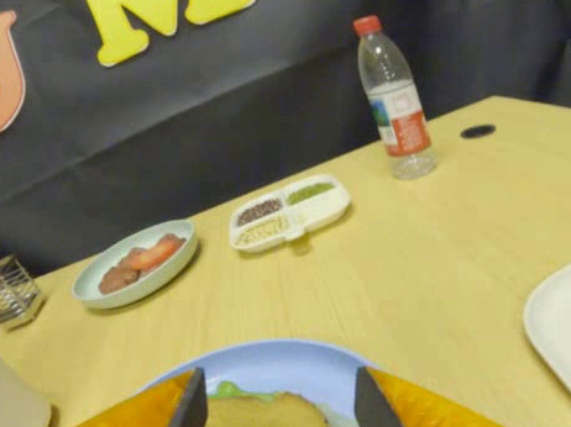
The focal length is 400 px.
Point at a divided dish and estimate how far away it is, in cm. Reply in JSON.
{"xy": [289, 212], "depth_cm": 50.5}
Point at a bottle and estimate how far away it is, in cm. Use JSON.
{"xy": [393, 99], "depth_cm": 44.8}
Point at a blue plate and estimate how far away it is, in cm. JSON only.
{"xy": [291, 364], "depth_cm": 23.5}
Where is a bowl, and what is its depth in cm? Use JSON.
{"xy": [135, 263], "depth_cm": 52.0}
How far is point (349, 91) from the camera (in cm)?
78.6
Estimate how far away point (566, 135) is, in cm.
41.8
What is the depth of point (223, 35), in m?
0.724
